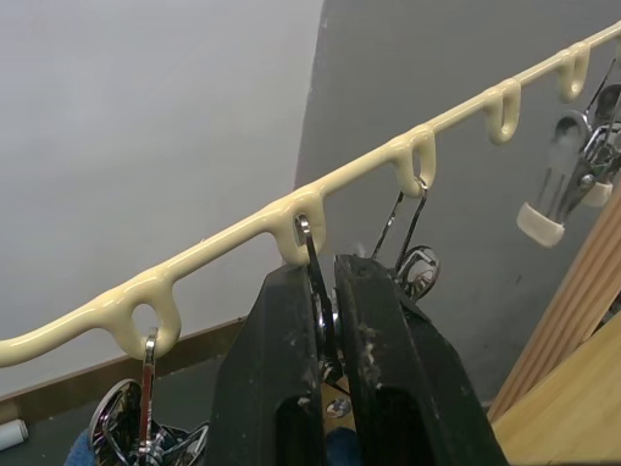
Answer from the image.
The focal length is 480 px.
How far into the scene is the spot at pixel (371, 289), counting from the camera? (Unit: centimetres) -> 8.3
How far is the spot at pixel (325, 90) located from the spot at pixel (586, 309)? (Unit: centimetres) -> 63.2
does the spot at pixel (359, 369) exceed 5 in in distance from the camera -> No.
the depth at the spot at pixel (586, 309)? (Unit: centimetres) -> 45.5
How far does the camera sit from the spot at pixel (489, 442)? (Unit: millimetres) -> 61
